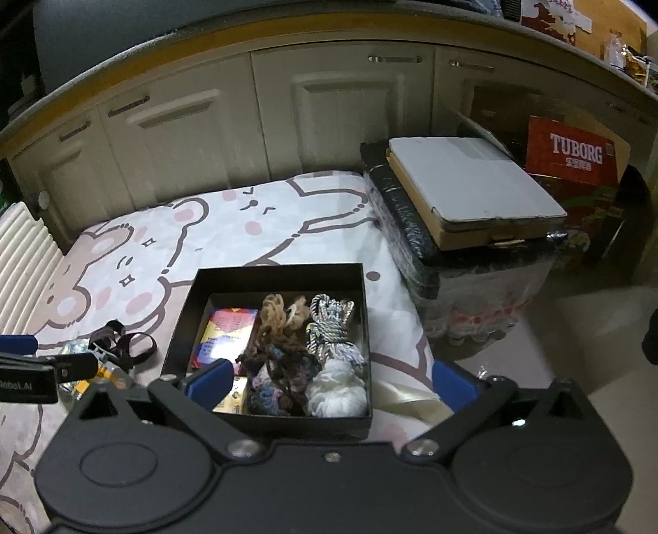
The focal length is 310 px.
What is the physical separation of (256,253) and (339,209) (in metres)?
0.170

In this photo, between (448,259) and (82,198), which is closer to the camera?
(448,259)

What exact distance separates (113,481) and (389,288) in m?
0.387

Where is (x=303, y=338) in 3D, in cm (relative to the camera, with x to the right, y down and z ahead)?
(-3.6, 6.0, 34.2)

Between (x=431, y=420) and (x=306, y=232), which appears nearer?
(x=431, y=420)

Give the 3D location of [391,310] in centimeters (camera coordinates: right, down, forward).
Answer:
(7.0, 3.2, 38.0)

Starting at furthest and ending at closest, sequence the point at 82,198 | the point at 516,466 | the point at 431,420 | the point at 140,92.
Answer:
the point at 82,198 > the point at 140,92 > the point at 431,420 > the point at 516,466

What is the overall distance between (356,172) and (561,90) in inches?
22.72

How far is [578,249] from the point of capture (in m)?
0.545

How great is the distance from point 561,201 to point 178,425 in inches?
25.08

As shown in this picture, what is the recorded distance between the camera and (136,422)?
0.055 metres

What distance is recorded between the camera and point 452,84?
49.4 centimetres

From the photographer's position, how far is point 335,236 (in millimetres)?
478

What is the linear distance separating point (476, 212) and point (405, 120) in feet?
1.174

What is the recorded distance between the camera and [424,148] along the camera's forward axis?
434 millimetres

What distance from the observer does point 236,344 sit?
326 mm

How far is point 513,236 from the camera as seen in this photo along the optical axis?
1.044ft

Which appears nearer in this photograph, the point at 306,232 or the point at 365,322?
the point at 365,322

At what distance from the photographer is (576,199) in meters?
0.445

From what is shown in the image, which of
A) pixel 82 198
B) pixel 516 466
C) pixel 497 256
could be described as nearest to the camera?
pixel 516 466

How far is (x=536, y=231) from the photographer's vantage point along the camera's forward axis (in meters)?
0.319

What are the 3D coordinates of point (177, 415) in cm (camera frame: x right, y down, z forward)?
(-3.9, 3.2, 6.3)

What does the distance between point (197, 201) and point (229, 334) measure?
38.0 cm
